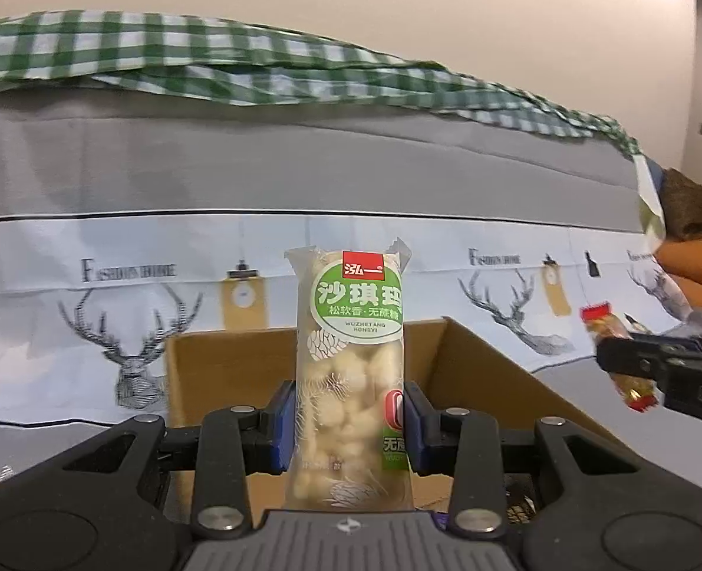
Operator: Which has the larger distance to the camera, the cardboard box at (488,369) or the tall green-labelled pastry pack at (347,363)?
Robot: cardboard box
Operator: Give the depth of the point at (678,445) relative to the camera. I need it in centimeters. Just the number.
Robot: 45.6
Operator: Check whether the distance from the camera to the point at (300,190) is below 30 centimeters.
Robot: No
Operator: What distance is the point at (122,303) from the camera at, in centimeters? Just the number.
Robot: 50.4
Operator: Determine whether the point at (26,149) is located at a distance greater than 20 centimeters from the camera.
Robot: Yes
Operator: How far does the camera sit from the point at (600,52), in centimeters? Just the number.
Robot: 104.4
